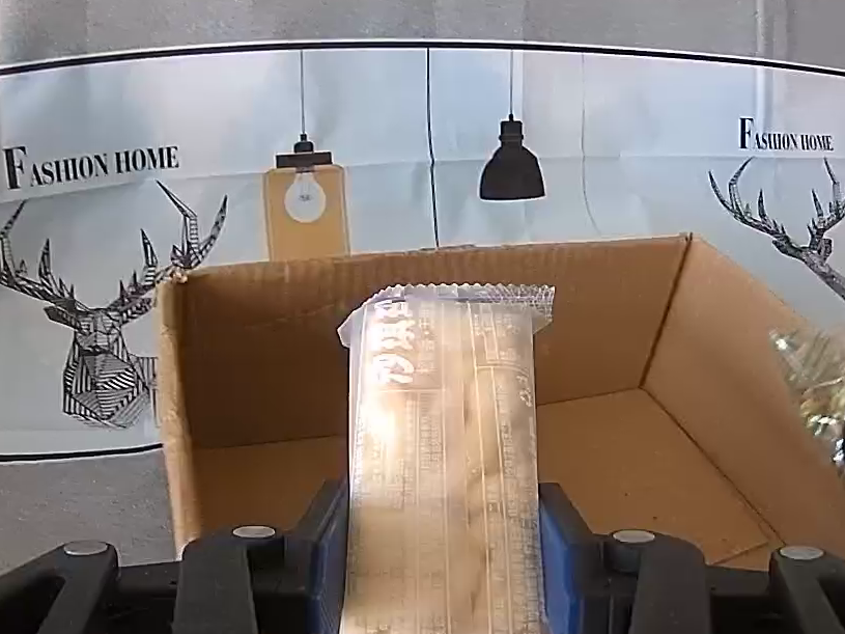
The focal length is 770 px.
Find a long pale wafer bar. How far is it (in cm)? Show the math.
Position in the image: (441, 451)
Endpoints: (348, 499), (538, 499)
Size in pixels = 538 - 348 = 190 px
Physical size ~ 3.4 cm
Depth = focal length * physical size / size in pixels = 770 * 3.4 / 190 = 13.8 cm
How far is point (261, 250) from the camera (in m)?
0.545
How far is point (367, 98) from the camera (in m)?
0.548
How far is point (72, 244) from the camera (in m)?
0.496
